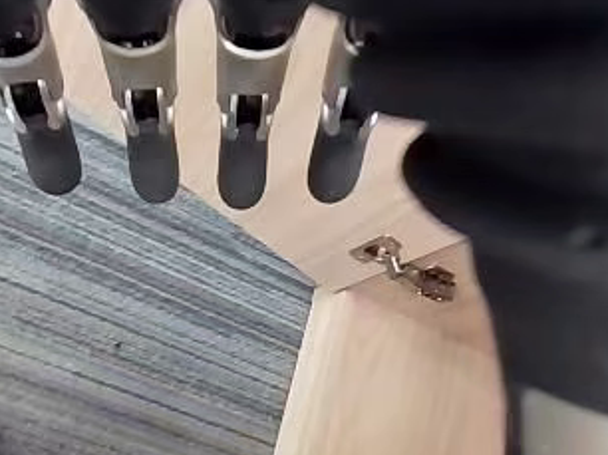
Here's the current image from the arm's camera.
The spot at 293,400: how much farther than the spot at 553,84? (Unit: centimetres) Answer: 61.2 cm.
The spot at 420,374: how much farther than the spot at 18,362? (Unit: centimetres) Answer: 15.7 cm.
Based on this photo, what's the distance between the spot at 18,362 and the spot at 24,207? (Unit: centimetres) Answer: 15.8 cm.
How far does the spot at 144,259 lie from the point of view of this shot? (Unit: centimetres) Answer: 63.4 cm.
Tell me the distance from the viewpoint to the spot at 0,142. (Unit: centimetres) Answer: 59.6 cm.
In this picture, how far from the camera is the spot at 24,207? (Unit: centimetres) Answer: 58.6 cm.
Measure the straight-line distance from the spot at 144,259 to the spot at 553,84. (Unit: centimetres) Answer: 62.0 cm.
Quick check: how far is the spot at 293,400 from the spot at 0,142? (Unit: centimetres) Answer: 41.3 cm.
